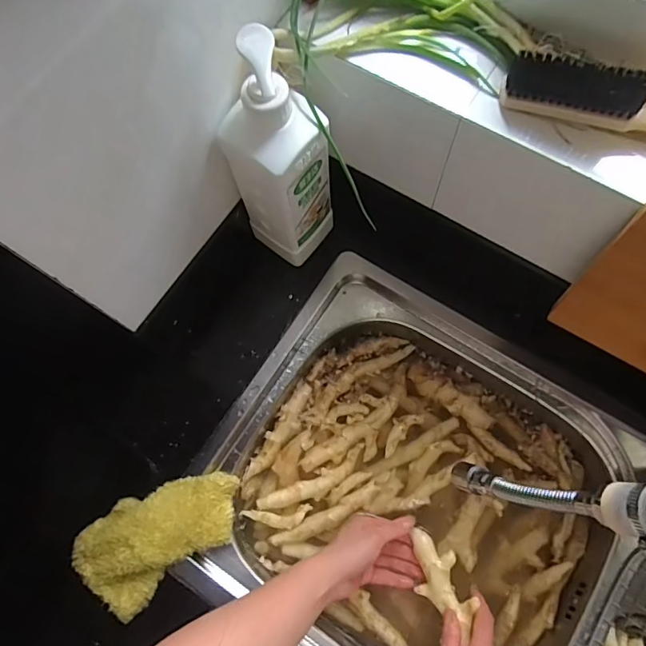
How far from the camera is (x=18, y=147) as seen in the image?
0.926 feet

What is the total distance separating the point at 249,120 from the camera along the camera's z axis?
15.73 inches

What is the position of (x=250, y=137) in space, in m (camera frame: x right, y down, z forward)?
(-0.061, -0.157, 0.404)

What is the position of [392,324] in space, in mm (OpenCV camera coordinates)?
(91, 3, 625)

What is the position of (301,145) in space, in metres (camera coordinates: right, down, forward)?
(-0.019, -0.153, 0.413)

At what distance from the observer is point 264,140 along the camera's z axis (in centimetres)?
40.2

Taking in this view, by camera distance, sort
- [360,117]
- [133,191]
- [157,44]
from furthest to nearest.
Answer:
[360,117]
[133,191]
[157,44]

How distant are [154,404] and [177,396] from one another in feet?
0.089

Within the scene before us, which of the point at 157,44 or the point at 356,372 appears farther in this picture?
the point at 356,372

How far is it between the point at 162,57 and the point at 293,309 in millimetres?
309

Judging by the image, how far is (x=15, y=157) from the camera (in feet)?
0.931

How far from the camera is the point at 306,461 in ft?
1.928

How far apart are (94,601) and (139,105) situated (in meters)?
0.487

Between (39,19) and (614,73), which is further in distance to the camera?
(614,73)

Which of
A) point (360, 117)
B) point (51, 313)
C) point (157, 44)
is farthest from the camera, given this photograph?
point (51, 313)

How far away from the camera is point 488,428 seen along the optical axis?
1.953 ft

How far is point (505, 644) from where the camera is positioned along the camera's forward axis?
0.537 metres

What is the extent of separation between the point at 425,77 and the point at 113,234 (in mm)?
296

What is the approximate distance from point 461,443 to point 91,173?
0.489 m

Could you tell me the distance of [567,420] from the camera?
1.812 feet

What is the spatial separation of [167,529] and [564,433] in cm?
46.7

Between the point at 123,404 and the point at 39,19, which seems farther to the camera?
the point at 123,404

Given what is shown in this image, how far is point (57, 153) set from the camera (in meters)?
0.307
